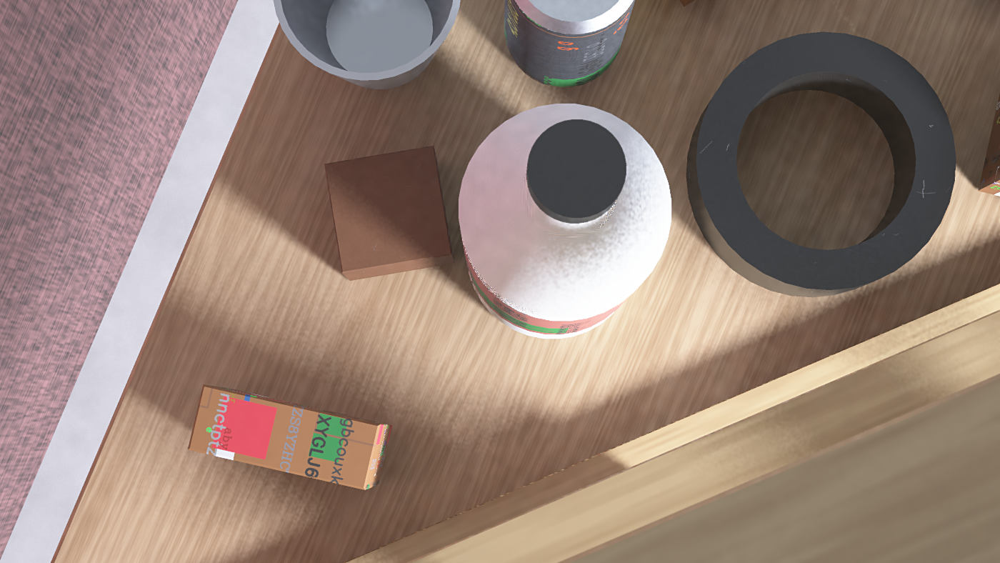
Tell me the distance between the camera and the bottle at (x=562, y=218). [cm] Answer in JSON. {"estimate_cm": 63.4}
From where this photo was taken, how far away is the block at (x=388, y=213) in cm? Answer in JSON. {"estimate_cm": 88.1}
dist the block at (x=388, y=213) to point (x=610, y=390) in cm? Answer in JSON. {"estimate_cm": 13.0}
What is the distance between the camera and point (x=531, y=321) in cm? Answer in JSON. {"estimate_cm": 80.4}
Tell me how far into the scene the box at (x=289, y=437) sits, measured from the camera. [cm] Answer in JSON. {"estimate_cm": 82.8}
